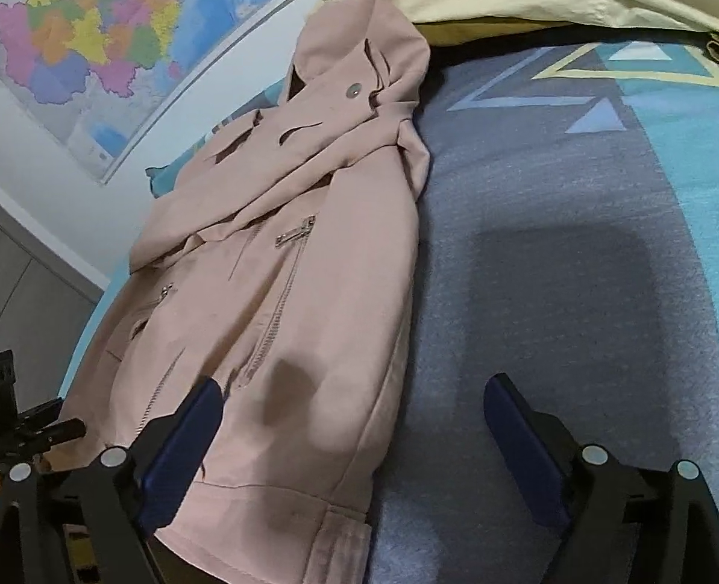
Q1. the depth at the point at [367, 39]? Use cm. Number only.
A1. 24.7

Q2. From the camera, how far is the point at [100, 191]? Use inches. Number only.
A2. 32.8

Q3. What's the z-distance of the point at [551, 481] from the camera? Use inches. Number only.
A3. 2.6

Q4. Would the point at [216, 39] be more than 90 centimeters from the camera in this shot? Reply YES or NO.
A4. NO.

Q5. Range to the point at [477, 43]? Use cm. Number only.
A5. 26.7

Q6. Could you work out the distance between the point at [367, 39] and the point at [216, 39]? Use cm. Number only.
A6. 33.0

